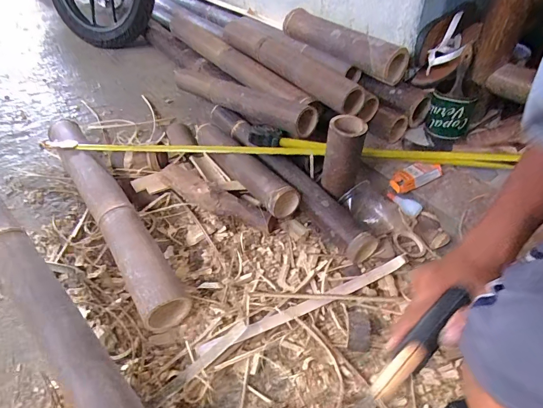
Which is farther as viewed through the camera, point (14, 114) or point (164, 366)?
point (14, 114)

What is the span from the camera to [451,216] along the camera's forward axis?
709 mm

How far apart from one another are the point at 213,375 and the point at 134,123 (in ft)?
2.457

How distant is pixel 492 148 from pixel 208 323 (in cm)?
71.6

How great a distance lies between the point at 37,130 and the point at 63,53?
45.6cm

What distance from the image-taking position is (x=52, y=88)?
3.763 ft

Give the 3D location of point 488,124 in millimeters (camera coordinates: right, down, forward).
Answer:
(564, -206, 906)

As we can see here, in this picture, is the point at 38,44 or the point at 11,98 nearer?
the point at 11,98

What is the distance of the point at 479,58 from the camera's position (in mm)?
784

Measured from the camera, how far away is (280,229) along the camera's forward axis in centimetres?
73.4

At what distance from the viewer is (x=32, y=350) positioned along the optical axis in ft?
1.886

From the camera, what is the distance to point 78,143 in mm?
818

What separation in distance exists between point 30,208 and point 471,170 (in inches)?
39.38

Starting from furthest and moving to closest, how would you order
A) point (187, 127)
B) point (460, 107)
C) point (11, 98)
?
point (11, 98)
point (187, 127)
point (460, 107)

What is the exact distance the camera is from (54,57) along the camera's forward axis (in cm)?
128.0

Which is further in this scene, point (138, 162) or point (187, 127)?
point (187, 127)

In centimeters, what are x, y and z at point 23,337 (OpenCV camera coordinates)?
(-41.9, 22.5, 59.0)

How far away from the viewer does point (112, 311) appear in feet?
2.015

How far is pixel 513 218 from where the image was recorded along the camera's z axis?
0.394 meters

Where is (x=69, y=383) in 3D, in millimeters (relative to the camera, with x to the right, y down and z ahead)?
(-250, 222, 432)

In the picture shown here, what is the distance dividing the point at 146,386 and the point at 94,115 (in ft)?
2.662

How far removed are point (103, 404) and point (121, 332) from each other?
0.180 m

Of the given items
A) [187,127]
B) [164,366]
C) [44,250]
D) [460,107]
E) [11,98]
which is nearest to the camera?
[164,366]
